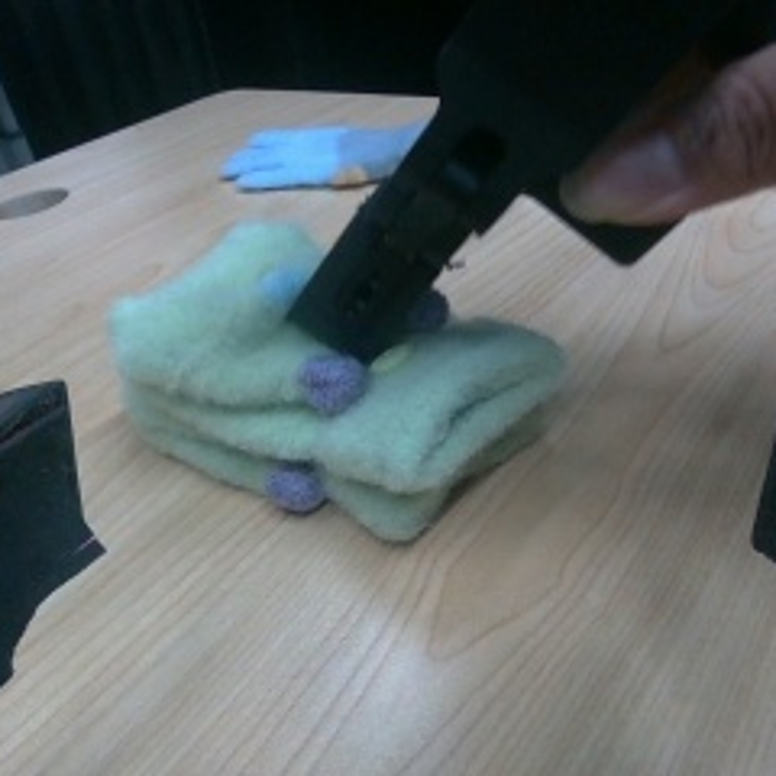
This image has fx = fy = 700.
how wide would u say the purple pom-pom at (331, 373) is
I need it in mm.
about 15 mm
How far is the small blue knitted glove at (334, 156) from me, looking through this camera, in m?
about 0.395 m
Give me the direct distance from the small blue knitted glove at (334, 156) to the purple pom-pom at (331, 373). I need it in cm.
about 26.1 cm
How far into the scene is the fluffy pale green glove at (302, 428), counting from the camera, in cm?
about 17.3 cm
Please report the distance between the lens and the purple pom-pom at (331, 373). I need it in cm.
about 16.7 cm
